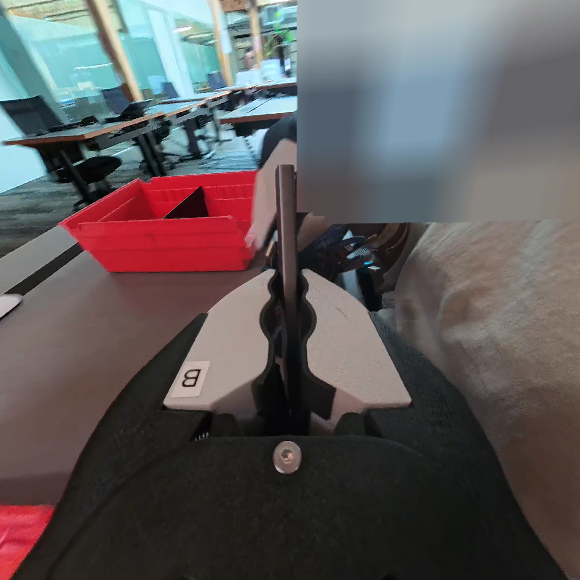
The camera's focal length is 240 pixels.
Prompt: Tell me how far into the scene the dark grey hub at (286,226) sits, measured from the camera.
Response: about 11.4 cm

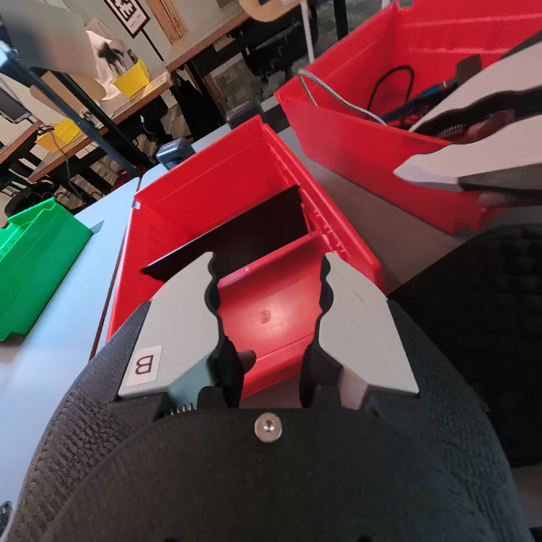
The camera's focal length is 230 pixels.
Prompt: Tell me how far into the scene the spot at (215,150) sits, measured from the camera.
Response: about 31.4 cm

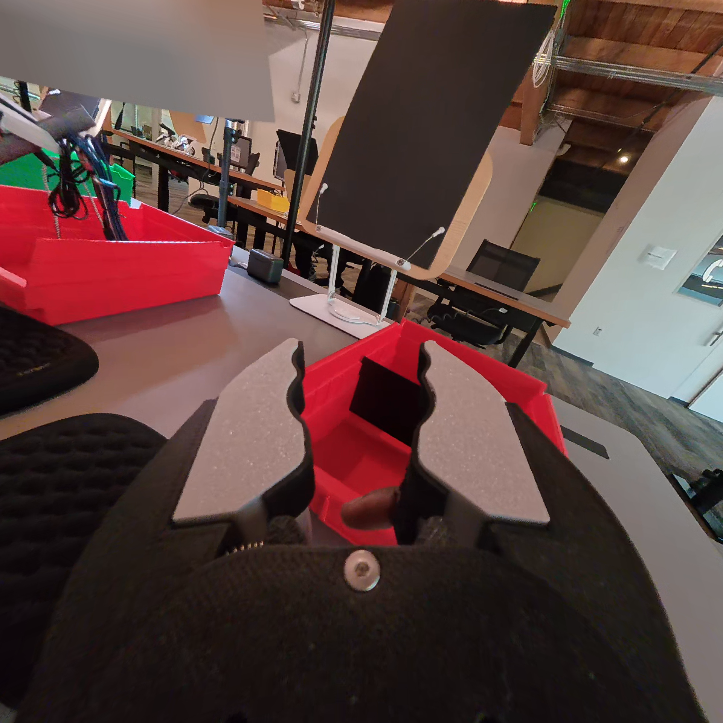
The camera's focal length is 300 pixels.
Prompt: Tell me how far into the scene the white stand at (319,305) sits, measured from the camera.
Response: about 69.4 cm

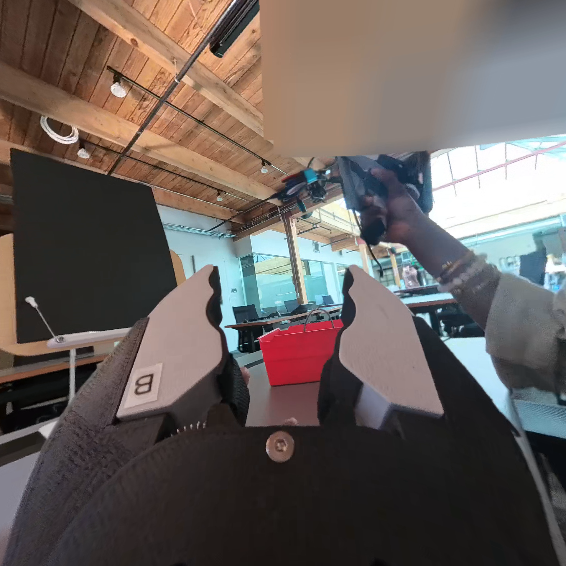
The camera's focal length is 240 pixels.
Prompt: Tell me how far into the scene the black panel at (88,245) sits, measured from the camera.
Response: about 52.3 cm

